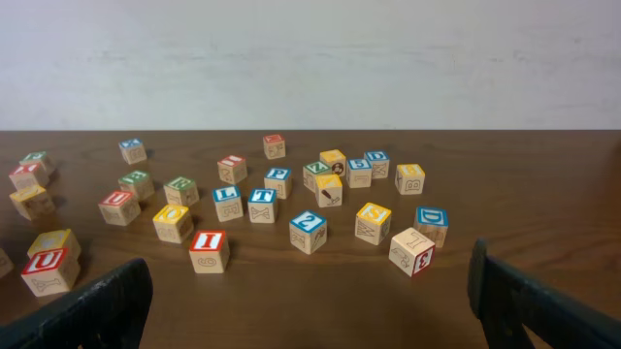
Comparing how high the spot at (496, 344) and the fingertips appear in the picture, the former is lower.
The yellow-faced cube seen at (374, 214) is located 26.1 centimetres from the end effector's fingertips.
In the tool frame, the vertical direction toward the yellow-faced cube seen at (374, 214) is down.
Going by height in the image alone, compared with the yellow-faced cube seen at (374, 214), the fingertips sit lower.
